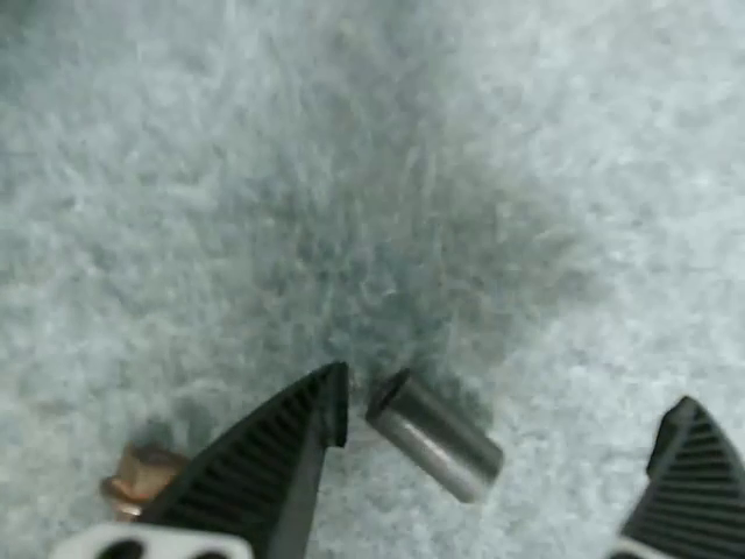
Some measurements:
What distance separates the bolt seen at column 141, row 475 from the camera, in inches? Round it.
It's about 4 in away.
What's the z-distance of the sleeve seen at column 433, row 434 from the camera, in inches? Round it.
That's 5 in.
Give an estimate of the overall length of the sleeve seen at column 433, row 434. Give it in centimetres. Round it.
around 4 cm
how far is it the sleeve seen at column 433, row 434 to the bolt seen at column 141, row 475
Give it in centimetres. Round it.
approx 7 cm
